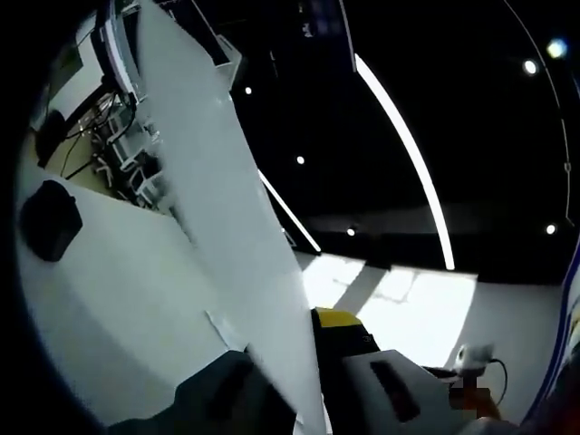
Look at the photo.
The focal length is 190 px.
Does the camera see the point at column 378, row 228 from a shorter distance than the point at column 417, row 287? No.
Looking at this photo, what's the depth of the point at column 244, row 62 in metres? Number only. 2.06
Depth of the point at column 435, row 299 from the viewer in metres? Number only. 2.12
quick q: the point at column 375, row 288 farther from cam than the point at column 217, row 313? Yes.
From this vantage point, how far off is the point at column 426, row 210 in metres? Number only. 2.26
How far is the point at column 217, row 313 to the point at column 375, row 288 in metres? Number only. 3.24
